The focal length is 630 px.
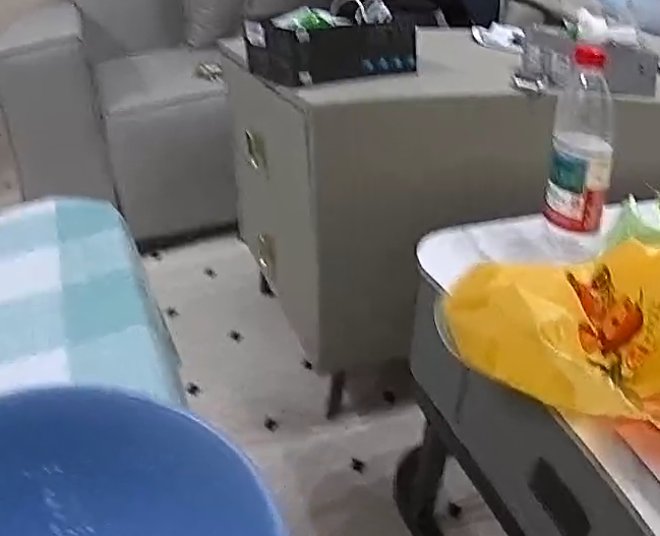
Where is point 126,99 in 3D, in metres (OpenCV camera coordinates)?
(-0.393, -0.360, 1.204)

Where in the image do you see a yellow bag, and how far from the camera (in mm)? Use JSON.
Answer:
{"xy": [621, 324], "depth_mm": 501}

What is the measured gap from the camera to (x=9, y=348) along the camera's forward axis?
1.203ft

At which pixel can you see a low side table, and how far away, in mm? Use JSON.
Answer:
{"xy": [489, 417], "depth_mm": 551}

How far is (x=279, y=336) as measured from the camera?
3.608ft

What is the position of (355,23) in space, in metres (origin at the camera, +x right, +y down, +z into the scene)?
(0.042, -0.286, 0.692)

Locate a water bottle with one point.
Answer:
[582, 149]

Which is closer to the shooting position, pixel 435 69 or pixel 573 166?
pixel 573 166

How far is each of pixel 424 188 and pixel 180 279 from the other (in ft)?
2.239

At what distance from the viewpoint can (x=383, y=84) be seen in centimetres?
70.4

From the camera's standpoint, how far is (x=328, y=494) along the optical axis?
0.807 meters

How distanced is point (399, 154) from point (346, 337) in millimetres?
253

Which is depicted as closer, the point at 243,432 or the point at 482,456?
the point at 482,456

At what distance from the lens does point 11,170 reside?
1.817 metres

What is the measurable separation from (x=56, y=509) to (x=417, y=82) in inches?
25.22

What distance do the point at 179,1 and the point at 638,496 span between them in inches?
66.06

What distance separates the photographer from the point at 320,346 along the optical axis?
0.809 metres

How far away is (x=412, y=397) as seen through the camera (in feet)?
3.211

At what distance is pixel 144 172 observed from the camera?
1.223 m

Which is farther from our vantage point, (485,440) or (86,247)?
(485,440)
